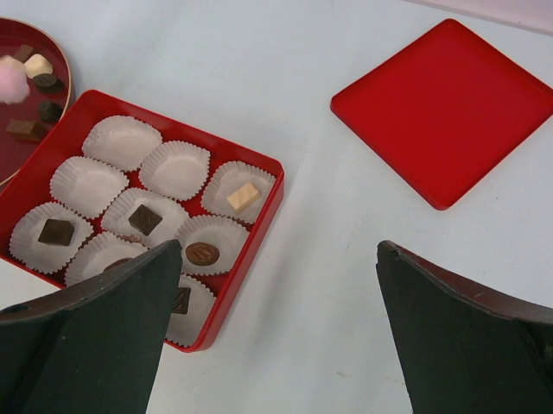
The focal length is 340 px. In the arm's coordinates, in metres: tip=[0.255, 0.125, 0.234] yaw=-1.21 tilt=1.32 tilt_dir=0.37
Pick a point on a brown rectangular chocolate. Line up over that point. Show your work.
Brown rectangular chocolate: at (23, 129)
Spot straight below the gripper: (283, 312)
Offset right in the image ≈ -0.316 m
Offset up in the image ≈ 0.210 m
Image right, in the arm's axes = (cos(yaw), sin(yaw)) = (cos(-1.21), sin(-1.21)) = (0.353, -0.936)
Image up, in the arm's axes = (-sin(yaw), cos(yaw)) = (0.936, 0.353)
Move = offset right × image right + offset up × image up = -0.316 × (0.353, -0.936) + 0.210 × (0.936, 0.353) = (0.085, 0.370) m
Target = tip + move = (0.255, 0.125) + (0.085, 0.370) = (0.340, 0.495) m
Distance to move = √(0.085² + 0.370²) = 0.380 m
Lined up before moving (within 0.02 m)? 0.380 ≥ 0.02, so no
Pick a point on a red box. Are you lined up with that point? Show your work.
Red box: at (28, 190)
Spot straight below the gripper: (283, 312)
Offset right in the image ≈ -0.268 m
Offset up in the image ≈ 0.117 m
Image right, in the arm's axes = (cos(yaw), sin(yaw)) = (cos(-1.21), sin(-1.21)) = (0.353, -0.936)
Image up, in the arm's axes = (-sin(yaw), cos(yaw)) = (0.936, 0.353)
Move = offset right × image right + offset up × image up = -0.268 × (0.353, -0.936) + 0.117 × (0.936, 0.353) = (0.015, 0.292) m
Target = tip + move = (0.255, 0.125) + (0.015, 0.292) = (0.270, 0.417) m
Distance to move = √(0.015² + 0.292²) = 0.292 m
Lined up (within 0.02 m)? 0.292 ≥ 0.02, so no
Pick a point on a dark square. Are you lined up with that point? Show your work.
Dark square: at (144, 220)
Spot straight below the gripper: (283, 312)
Offset right in the image ≈ -0.151 m
Offset up in the image ≈ 0.095 m
Image right, in the arm's axes = (cos(yaw), sin(yaw)) = (cos(-1.21), sin(-1.21)) = (0.353, -0.936)
Image up, in the arm's axes = (-sin(yaw), cos(yaw)) = (0.936, 0.353)
Move = offset right × image right + offset up × image up = -0.151 × (0.353, -0.936) + 0.095 × (0.936, 0.353) = (0.036, 0.175) m
Target = tip + move = (0.255, 0.125) + (0.036, 0.175) = (0.291, 0.300) m
Distance to move = √(0.036² + 0.175²) = 0.179 m
Lined up (within 0.02 m)? 0.179 ≥ 0.02, so no
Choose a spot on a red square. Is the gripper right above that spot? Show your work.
Red square: at (444, 109)
Spot straight below the gripper: (283, 312)
Offset right in the image ≈ 0.209 m
Offset up in the image ≈ 0.250 m
Image right, in the arm's axes = (cos(yaw), sin(yaw)) = (cos(-1.21), sin(-1.21)) = (0.353, -0.936)
Image up, in the arm's axes = (-sin(yaw), cos(yaw)) = (0.936, 0.353)
Move = offset right × image right + offset up × image up = 0.209 × (0.353, -0.936) + 0.250 × (0.936, 0.353) = (0.308, -0.107) m
Target = tip + move = (0.255, 0.125) + (0.308, -0.107) = (0.563, 0.018) m
Distance to move = √(0.308² + (-0.107)²) = 0.326 m
Lined up (within 0.02 m)? 0.326 ≥ 0.02, so no
